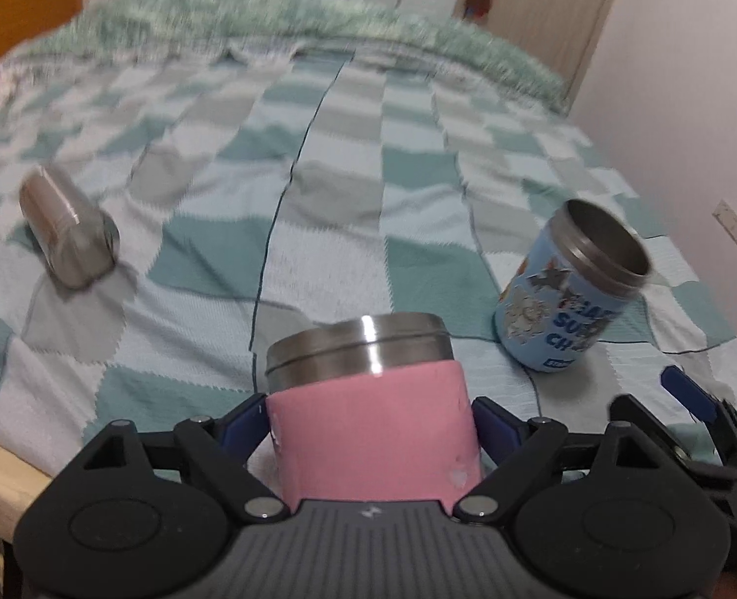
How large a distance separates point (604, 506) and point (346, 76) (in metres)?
0.782

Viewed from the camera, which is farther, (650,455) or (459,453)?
(459,453)

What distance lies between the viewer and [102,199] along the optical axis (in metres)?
0.290

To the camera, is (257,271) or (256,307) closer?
(256,307)

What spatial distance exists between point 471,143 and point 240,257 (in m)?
0.428

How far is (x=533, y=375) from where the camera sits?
9.90 inches

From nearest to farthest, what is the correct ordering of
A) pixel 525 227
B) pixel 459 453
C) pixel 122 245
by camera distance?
pixel 459 453 < pixel 122 245 < pixel 525 227

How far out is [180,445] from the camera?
0.081m

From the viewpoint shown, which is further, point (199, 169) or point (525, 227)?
point (525, 227)

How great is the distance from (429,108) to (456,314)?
510 millimetres

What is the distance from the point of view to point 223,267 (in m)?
0.260

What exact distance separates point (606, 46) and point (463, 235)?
2.320m

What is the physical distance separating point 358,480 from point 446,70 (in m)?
0.930

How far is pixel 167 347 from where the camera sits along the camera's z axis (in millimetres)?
207

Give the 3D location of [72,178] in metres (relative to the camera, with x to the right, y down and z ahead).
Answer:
(-0.353, -0.147, 0.314)

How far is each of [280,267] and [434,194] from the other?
0.645ft

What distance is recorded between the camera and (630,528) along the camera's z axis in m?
0.041

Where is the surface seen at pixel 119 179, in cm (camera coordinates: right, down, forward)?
(-27.6, -13.5, 32.3)

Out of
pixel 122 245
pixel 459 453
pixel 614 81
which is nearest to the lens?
pixel 459 453

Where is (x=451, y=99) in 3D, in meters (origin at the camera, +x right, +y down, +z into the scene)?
(0.175, -0.427, 0.687)

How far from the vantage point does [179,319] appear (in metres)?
0.219

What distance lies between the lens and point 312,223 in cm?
31.7

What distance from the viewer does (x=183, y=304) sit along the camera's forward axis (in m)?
0.232
